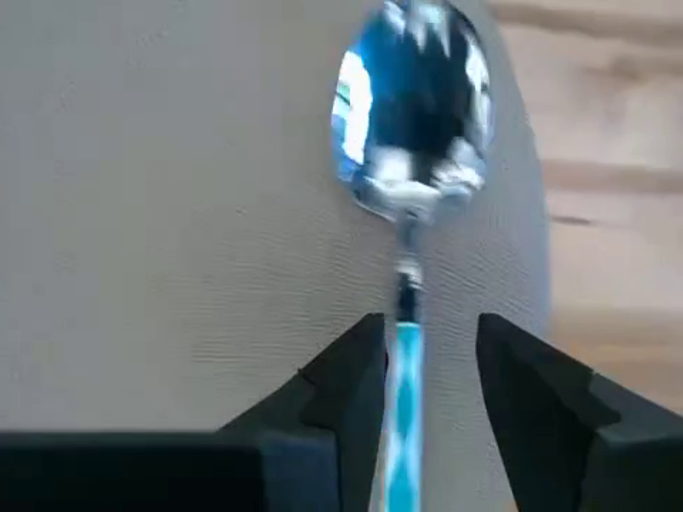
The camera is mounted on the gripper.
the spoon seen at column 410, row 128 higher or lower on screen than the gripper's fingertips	higher
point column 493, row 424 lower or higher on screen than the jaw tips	lower
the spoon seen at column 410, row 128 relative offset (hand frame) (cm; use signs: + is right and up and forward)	(-0.6, 4.4, 3.5)
